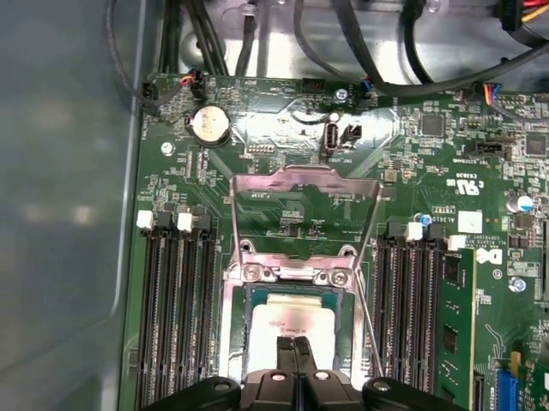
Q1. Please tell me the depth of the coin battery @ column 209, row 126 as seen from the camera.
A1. 183 mm

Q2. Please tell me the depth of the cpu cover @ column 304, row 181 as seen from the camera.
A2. 186 mm

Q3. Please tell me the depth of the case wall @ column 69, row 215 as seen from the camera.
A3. 134 mm

